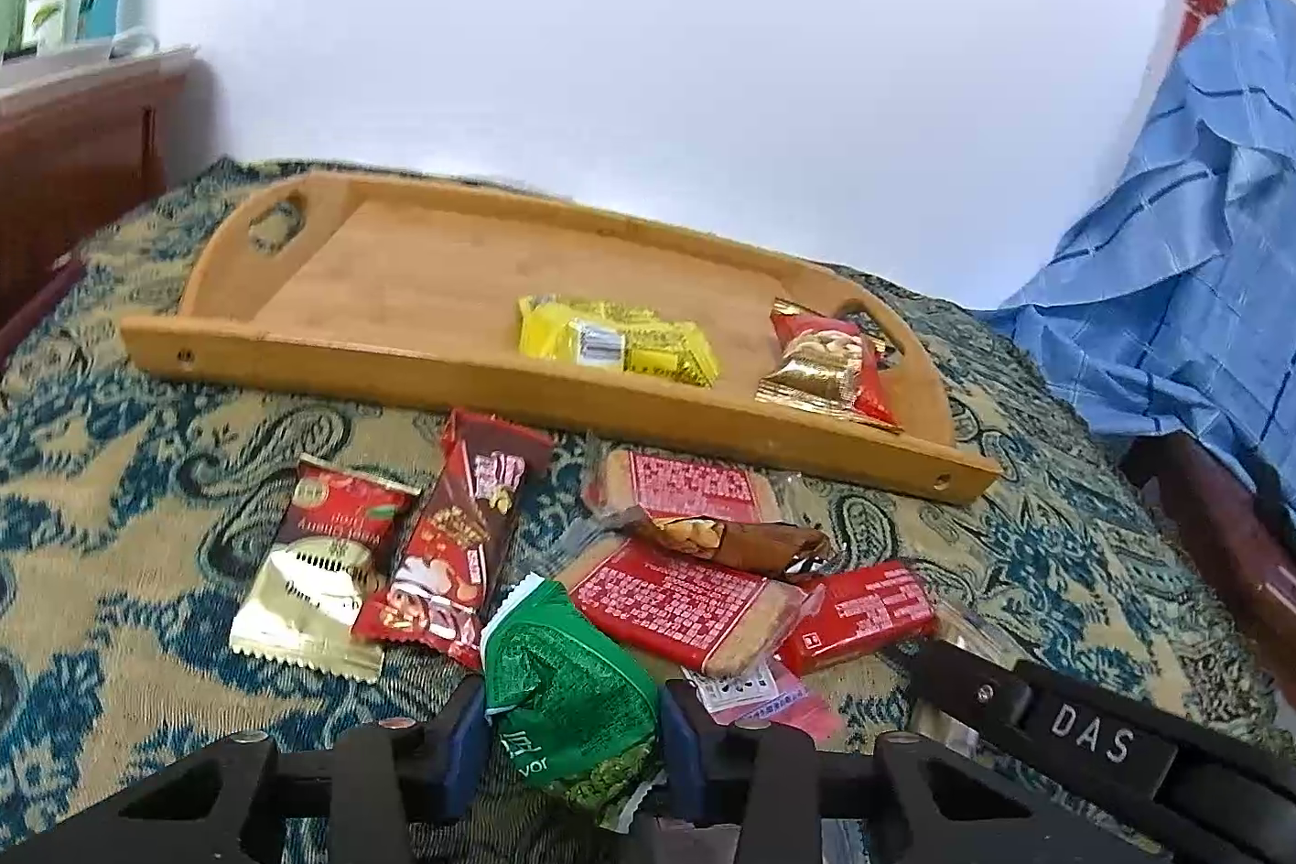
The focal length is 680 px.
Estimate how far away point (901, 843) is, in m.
0.068
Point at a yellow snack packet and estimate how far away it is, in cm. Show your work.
Pixel: (594, 333)
Edges: (521, 321), (713, 352)
Span in the image = sqrt((713 - 521)^2 + (352 - 321)^2) = 194 px
Real span ≈ 8.3 cm
Depth = focal length * real span / span in the image = 680 * 8.3 / 194 = 29.1 cm
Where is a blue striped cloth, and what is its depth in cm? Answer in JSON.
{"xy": [1154, 358], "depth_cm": 56.3}
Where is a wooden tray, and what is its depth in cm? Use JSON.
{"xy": [391, 296], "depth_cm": 30.4}
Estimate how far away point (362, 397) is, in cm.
24.6
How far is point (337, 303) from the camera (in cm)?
29.0
